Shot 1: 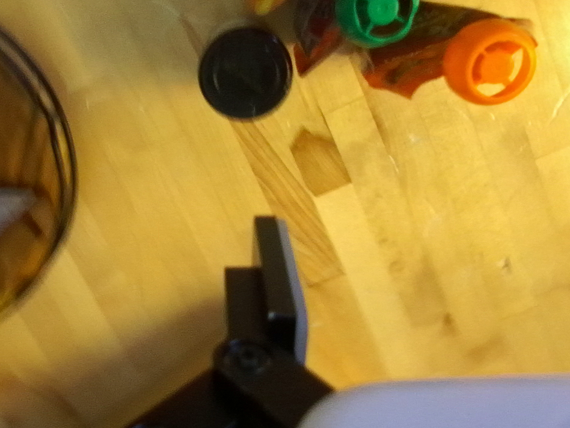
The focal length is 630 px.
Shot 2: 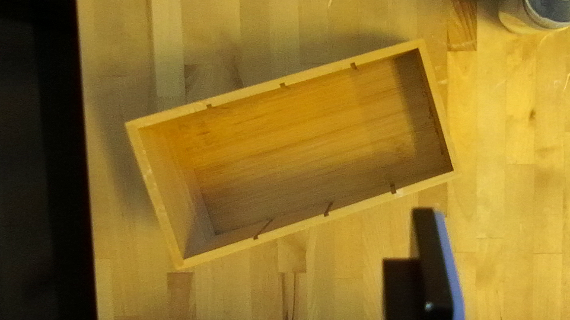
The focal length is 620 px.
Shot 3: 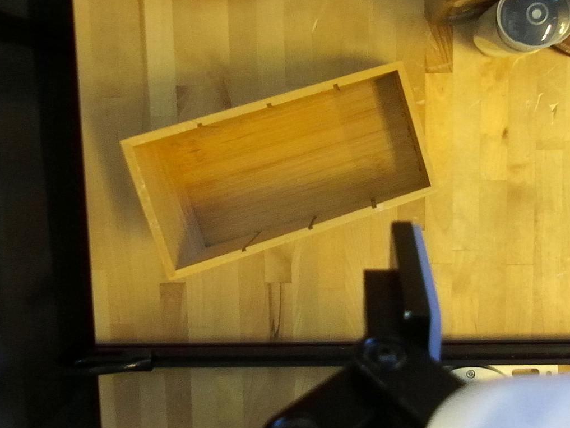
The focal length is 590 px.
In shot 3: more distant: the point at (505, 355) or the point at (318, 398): The point at (505, 355)
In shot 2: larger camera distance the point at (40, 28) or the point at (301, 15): The point at (40, 28)
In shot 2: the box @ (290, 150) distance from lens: 60.6 centimeters
